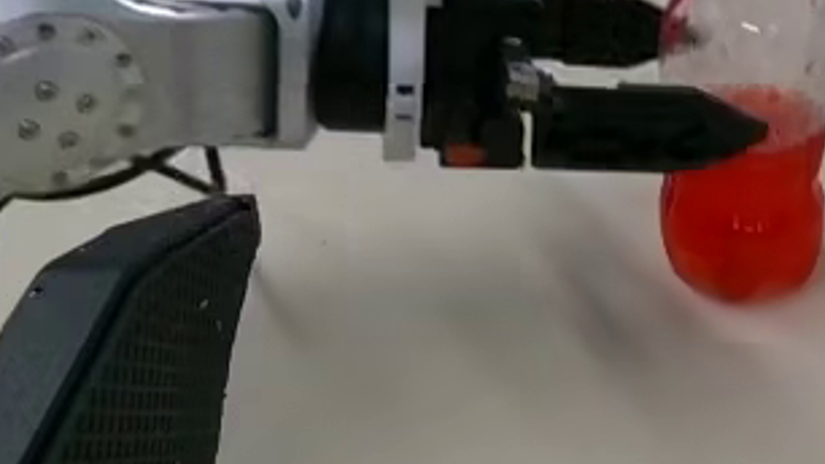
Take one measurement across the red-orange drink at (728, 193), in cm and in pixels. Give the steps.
Physical size ≈ 5.5 cm
Endpoints: (664, 190), (823, 198)
Size in pixels = √((823 - 664)² + (198 - 190)²) = 159 px
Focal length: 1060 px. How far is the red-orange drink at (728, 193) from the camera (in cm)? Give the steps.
Depth = focal length × physical size / size in pixels = 1060 × 5.5 / 159 = 36.7 cm
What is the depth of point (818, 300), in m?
0.369
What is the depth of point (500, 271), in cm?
39.8
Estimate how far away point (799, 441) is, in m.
0.312
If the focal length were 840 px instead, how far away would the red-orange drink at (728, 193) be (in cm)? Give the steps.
Depth = focal length × physical size / size in pixels = 840 × 5.5 / 159 = 29.1 cm
